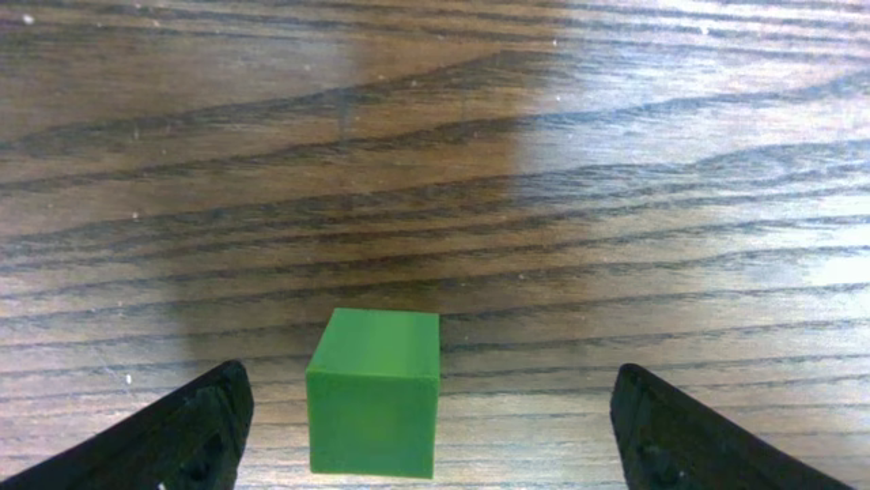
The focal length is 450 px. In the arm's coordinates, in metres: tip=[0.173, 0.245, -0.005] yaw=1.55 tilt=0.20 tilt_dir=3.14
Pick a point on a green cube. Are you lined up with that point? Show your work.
Green cube: pixel (373, 392)
Where the gripper would land: (434, 386)
Error right in the image ≈ -0.011 m
Error up in the image ≈ 0.008 m
Image right, in the arm's axes = (cos(yaw), sin(yaw)) = (cos(1.55), sin(1.55)) = (0.021, 1.000)
Image up, in the arm's axes = (-sin(yaw), cos(yaw)) = (-1.000, 0.021)
Move = error right × image right + error up × image up = -0.011 × (0.021, 1.000) + 0.008 × (-1.000, 0.021) = (-0.008, -0.011) m
New position = tip + move = (0.173, 0.245) + (-0.008, -0.011) = (0.165, 0.234) m
Length of the move = √((-0.008)² + (-0.011)²) = 0.014 m
Lined up (within 0.02 m)? 0.014 < 0.02, so yes
